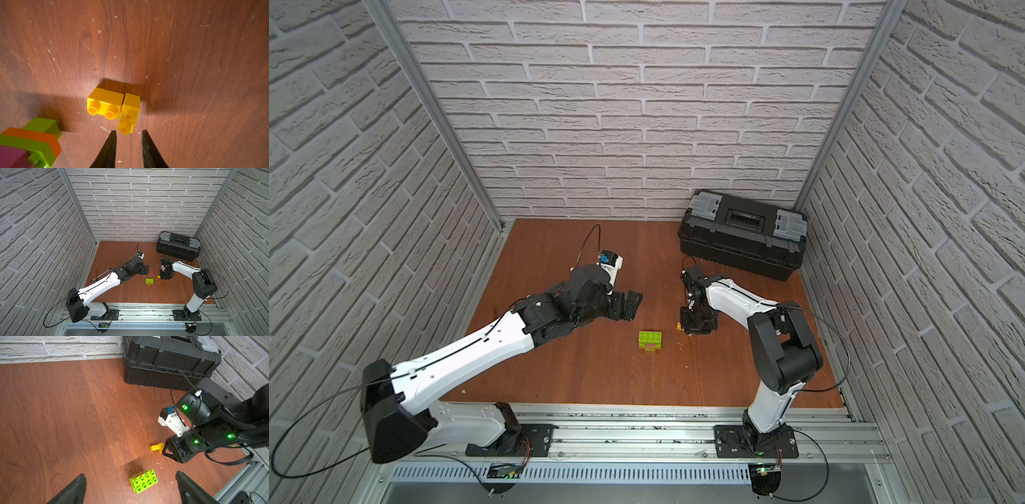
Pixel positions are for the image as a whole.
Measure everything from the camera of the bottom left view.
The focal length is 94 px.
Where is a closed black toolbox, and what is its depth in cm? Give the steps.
Location: (167, 357)
Edge pixels: (123, 363), (220, 363)
Apparent span = 220 - 123 = 97 px
Actual span ≈ 40.9 cm
Distance = focal length * actual span / apparent span = 94 * 40.9 / 97 = 39.6 cm
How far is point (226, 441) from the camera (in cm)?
17.5
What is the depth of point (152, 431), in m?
0.385
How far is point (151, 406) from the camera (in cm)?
43.6
